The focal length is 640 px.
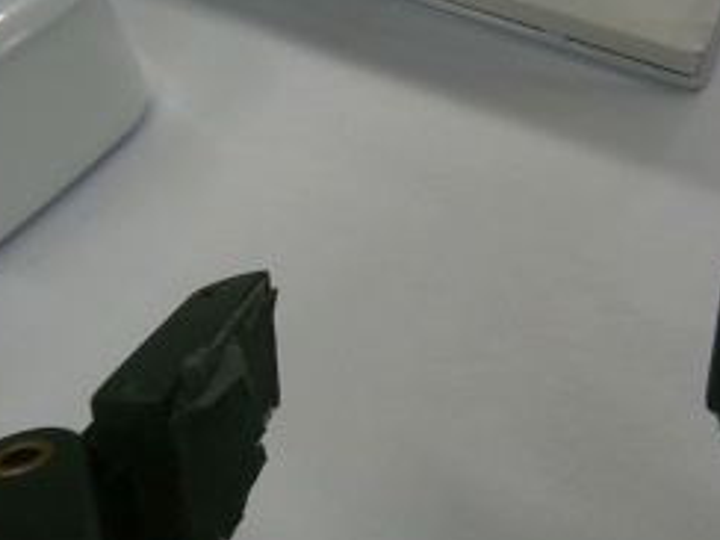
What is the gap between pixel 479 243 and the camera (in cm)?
20.2

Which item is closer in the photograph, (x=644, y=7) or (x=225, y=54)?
(x=644, y=7)

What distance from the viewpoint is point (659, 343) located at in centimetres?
17.4

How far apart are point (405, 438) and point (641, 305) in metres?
0.08

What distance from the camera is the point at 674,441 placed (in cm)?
15.9

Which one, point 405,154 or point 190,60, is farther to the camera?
point 190,60

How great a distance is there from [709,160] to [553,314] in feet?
0.27

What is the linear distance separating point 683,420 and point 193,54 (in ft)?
0.75

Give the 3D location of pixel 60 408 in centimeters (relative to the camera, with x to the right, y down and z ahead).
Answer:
(-8.4, 4.0, 19.4)

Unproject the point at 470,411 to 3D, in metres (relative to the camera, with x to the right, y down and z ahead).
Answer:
(0.031, 0.039, 0.173)

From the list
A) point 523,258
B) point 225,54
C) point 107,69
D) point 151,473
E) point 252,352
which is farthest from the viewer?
point 225,54

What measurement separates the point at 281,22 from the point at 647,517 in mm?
233

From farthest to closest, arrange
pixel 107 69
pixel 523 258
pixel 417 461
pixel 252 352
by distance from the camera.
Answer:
pixel 107 69 > pixel 523 258 > pixel 417 461 > pixel 252 352

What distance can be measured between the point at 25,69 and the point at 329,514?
0.15 metres

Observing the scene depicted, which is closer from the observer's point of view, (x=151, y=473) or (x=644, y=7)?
(x=151, y=473)

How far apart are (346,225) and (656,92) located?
125 millimetres

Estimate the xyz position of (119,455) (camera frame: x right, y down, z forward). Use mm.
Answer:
(-25, 20, 70)

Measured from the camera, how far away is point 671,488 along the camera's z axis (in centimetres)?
15.3

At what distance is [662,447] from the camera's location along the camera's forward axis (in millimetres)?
158

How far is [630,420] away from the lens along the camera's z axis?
16.4 centimetres

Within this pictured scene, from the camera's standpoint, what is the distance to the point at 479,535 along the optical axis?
0.509 ft

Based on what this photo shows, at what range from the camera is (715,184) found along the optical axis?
20.0 centimetres

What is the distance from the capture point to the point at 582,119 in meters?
0.22
